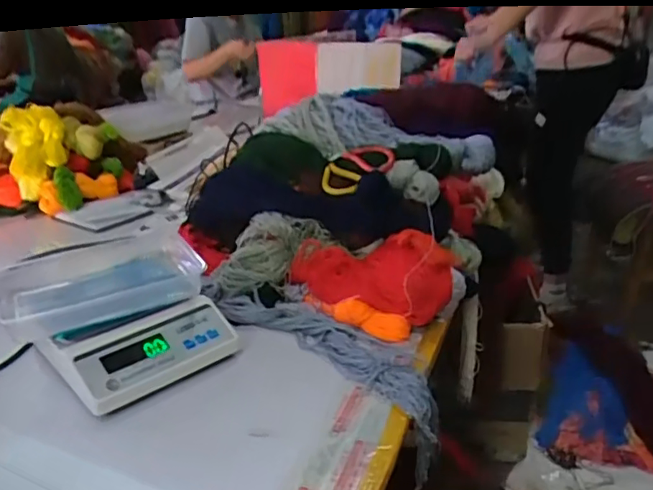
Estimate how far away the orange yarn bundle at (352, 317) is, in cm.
75.5
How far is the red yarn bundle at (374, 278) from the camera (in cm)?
78.0
